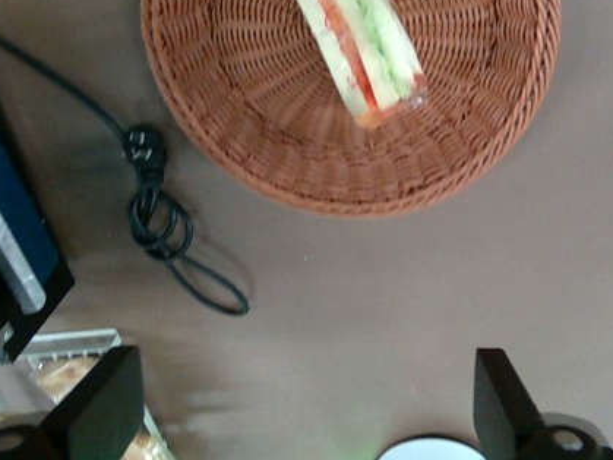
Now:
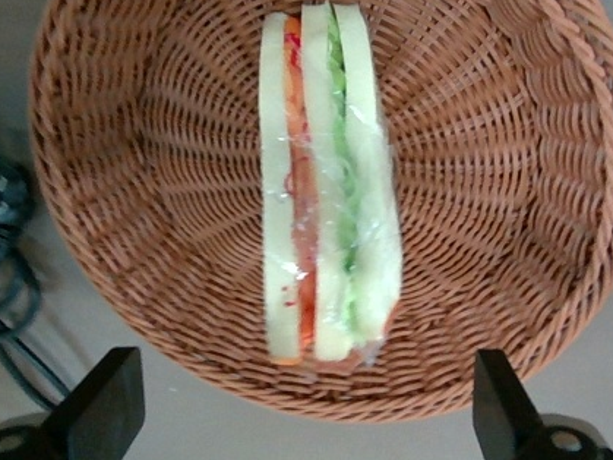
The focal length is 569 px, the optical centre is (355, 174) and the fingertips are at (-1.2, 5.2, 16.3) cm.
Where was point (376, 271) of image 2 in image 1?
[397, 47]
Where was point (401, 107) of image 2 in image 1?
out of view
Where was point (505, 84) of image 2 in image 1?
out of view
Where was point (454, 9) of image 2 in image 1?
out of view
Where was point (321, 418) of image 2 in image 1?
[413, 207]
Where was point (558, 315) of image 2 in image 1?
[533, 61]
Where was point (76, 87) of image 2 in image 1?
[174, 37]
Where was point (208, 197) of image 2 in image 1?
[280, 88]
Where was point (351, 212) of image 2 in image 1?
[370, 21]
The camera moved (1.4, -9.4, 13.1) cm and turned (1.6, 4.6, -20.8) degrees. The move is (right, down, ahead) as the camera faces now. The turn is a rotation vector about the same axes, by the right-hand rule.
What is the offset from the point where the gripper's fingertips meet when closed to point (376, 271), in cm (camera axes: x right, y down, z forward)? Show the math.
Match in image 1: (397, 47)
Lens distortion: small
Corrected for the turn = (397, 47) rotated by (-1.6, -4.6, 20.8) degrees = (391, 79)
Shift in y = 79 - 271 = -192 px
Pixels from centre = 79 - 174 = -95 px
Depth = (focal length * move down - pixels from centre * move ahead) / shift = (569 * (-9.4) - (-95) * 13.1) / (-192) = (-5348.6 - (-1244.5)) / (-192) = -4104.1 / (-192) = 21.4 cm
Right of the camera = (x - centre x) * depth / focal length = (376 - 355) * 21.4 / 569 = 0.8 cm
Down from the camera = (y - centre y) * depth / focal length = (271 - 174) * 21.4 / 569 = 3.6 cm
From the fingertips = (right, down, depth) - fingertips = (0.8, 3.6, 21.4) - (-1.2, 5.2, 16.3) = (2.0, -1.6, 5.1) cm
Between the fingers? no
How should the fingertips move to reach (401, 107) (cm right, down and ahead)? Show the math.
Match in image 1: out of view, so can't triangulate
Depth by eye: about 28.0 cm
Right of the camera = (x - centre x) * depth / focal length = (401 - 355) * 28.0 / 569 = 2.3 cm
Down from the camera = (y - centre y) * depth / focal length = (107 - 174) * 28.0 / 569 = -3.3 cm
From the fingertips = (right, down, depth) - fingertips = (2.3, -3.3, 28.0) - (-1.2, 5.2, 16.3) = (3.5, -8.5, 11.7) cm
Between the fingers? no
